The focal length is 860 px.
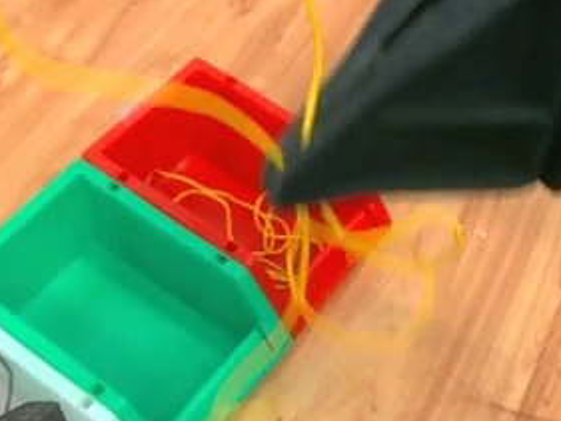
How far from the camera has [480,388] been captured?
58.1cm

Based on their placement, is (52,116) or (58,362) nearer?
(58,362)

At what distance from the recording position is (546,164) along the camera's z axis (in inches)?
9.76

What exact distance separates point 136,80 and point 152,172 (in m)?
0.119

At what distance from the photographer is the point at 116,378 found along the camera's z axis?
0.571m

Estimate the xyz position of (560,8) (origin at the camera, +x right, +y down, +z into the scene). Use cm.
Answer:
(7.0, -5.0, 21.9)

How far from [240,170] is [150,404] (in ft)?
0.644

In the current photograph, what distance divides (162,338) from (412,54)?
406 millimetres

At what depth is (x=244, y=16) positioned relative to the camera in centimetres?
77.9

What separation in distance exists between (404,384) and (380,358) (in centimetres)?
2.5

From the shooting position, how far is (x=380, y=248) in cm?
64.5

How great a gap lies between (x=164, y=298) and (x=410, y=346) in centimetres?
17.6

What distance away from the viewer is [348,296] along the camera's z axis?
61.9cm

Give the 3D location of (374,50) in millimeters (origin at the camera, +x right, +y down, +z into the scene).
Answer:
(24, -40, 229)

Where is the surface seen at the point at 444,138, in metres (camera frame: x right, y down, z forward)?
(0.045, -0.019, 0.237)

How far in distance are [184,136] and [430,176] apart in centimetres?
43.2

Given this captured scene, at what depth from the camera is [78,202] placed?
0.585m

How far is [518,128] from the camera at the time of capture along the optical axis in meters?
0.242

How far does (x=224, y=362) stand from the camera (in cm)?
53.7
